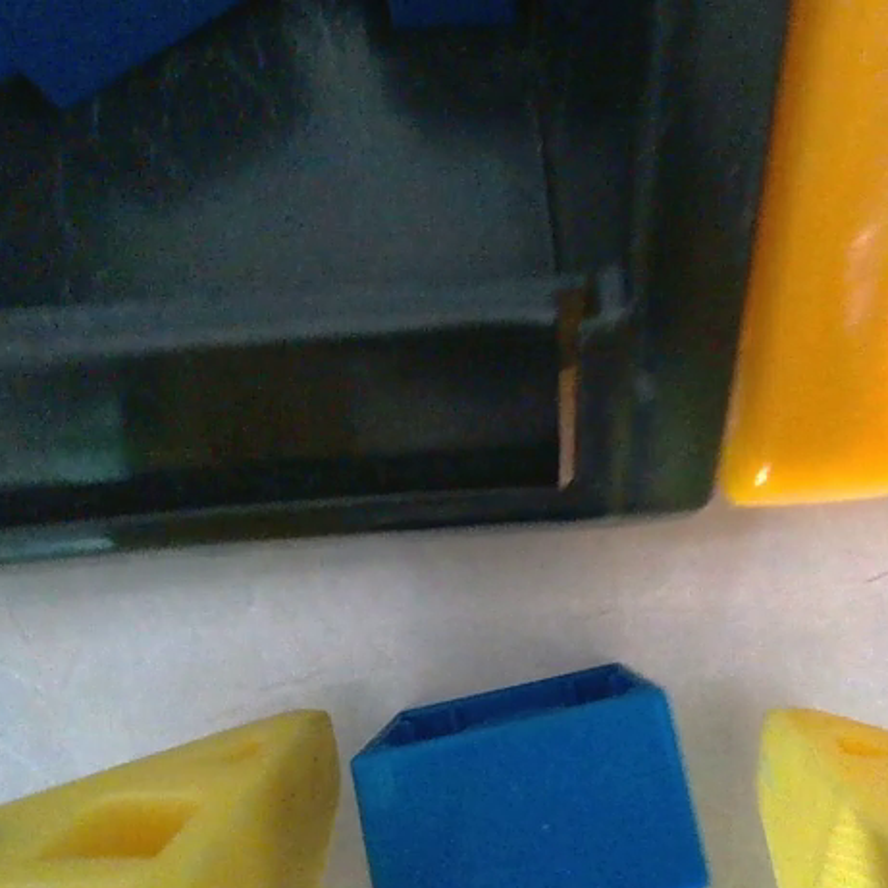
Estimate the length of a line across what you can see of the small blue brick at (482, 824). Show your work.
Actual size ≈ 3.1 cm
Edges: (367, 848), (686, 784)
Size in the image = √((686 - 367)² + (848 - 784)²) = 325 px
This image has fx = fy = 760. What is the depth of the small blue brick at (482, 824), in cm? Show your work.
Depth = focal length · actual size / size in the image = 760 · 3.1 / 325 = 7.2 cm
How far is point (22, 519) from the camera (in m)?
0.07
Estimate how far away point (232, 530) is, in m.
0.08
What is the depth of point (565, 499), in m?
0.08
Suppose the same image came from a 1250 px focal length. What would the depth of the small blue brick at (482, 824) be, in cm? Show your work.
Depth = focal length · actual size / size in the image = 1250 · 3.1 / 325 = 11.9 cm
